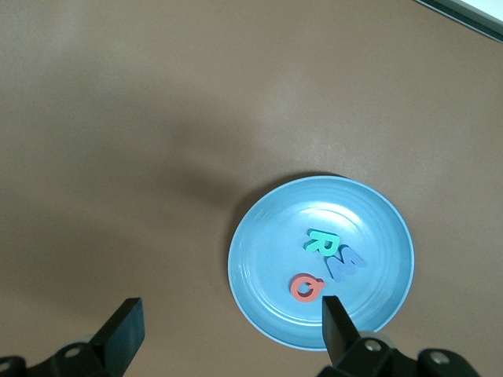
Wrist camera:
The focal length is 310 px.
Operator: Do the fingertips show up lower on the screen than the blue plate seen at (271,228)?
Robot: yep
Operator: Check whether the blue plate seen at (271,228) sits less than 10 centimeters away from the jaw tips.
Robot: nope
